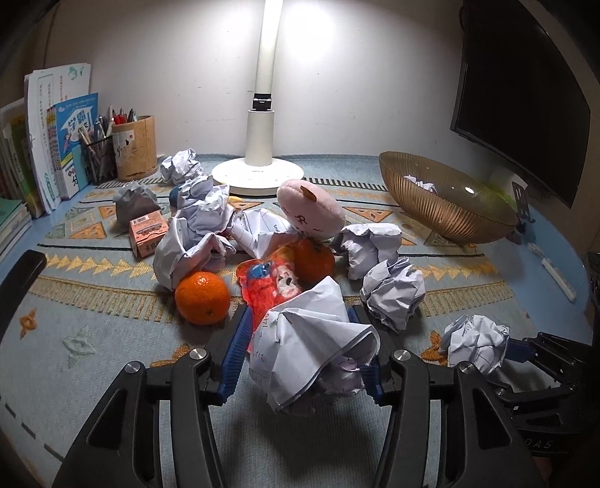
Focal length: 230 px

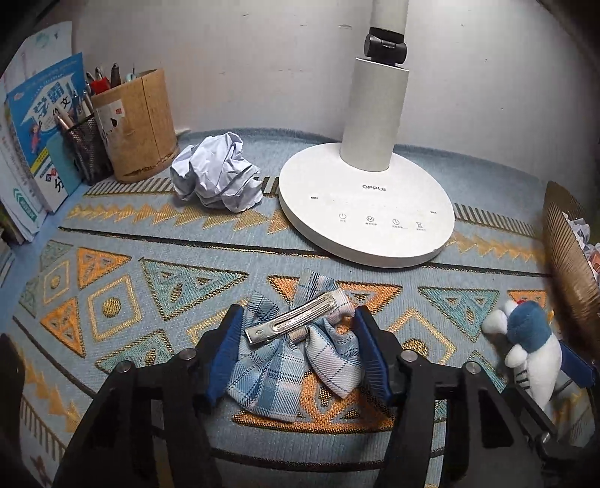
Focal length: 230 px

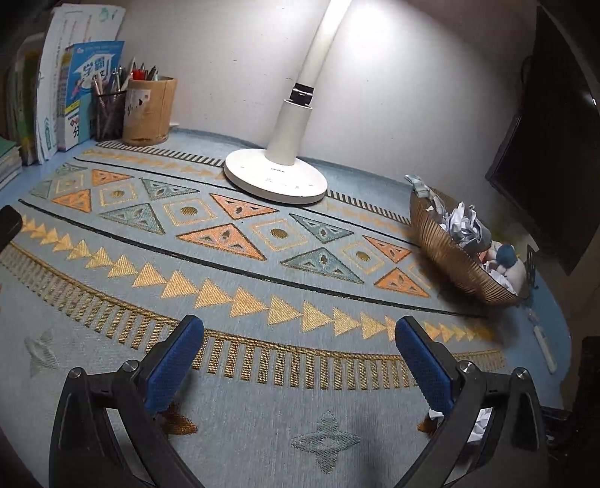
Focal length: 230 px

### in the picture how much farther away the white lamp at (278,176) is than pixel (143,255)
14.4 cm

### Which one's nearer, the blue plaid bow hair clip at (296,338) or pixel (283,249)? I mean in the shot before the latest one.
The blue plaid bow hair clip at (296,338)

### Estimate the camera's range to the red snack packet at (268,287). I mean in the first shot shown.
16.0 cm

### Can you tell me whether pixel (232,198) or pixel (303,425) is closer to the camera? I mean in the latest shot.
Pixel (303,425)

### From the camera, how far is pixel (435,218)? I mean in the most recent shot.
27.2 cm

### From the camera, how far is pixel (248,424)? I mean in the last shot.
10.2 cm

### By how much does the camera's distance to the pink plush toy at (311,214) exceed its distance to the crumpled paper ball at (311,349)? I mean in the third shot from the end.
7.3 cm

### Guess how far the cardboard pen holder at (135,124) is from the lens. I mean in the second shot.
16.6 cm

